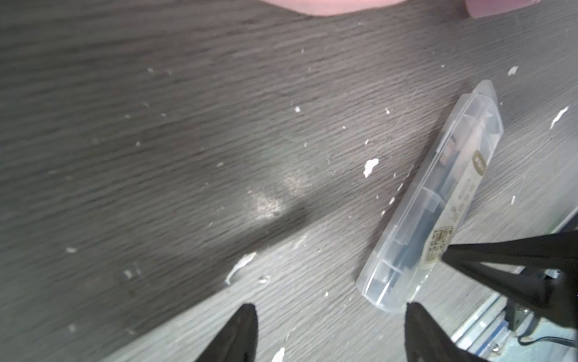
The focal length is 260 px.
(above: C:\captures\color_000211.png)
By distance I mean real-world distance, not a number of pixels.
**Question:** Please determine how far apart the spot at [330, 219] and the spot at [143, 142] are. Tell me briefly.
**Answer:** Best guess: 81 millimetres.

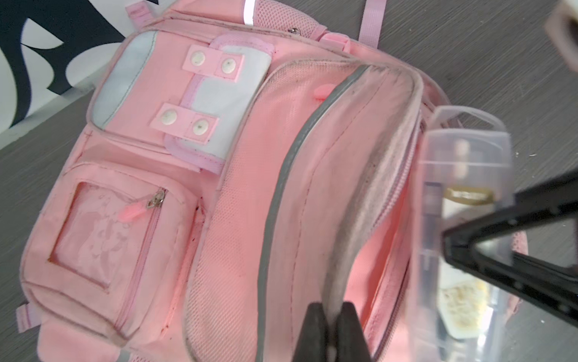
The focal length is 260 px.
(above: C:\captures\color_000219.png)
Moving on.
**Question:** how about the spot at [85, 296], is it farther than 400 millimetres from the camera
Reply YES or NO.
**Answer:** NO

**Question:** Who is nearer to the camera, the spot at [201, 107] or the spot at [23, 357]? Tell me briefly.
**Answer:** the spot at [201, 107]

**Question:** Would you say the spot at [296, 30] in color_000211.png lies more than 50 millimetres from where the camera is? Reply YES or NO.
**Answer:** YES

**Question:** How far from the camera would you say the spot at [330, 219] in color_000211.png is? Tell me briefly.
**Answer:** I'd say 125 millimetres.

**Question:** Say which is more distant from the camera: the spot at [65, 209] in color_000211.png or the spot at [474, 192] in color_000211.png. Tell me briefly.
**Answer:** the spot at [474, 192] in color_000211.png

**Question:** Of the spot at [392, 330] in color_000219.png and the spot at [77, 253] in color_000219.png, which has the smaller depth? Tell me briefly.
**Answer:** Should be the spot at [392, 330] in color_000219.png.

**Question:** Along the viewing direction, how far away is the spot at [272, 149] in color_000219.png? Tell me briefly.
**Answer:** Around 200 millimetres.

